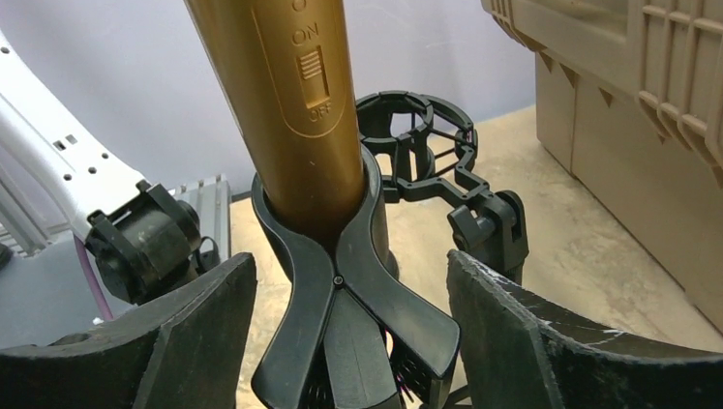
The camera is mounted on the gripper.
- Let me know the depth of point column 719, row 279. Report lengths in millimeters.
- ~301 millimetres.
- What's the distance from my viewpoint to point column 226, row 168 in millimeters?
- ~687 millimetres.
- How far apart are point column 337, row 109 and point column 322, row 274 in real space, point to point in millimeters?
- ~45 millimetres.
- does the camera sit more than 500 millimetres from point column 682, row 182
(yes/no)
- No.
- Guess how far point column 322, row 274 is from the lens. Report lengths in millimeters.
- ~118 millimetres.
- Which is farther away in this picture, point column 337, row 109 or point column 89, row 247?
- Point column 89, row 247.
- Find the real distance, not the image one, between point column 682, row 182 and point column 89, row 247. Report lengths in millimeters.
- ~472 millimetres.
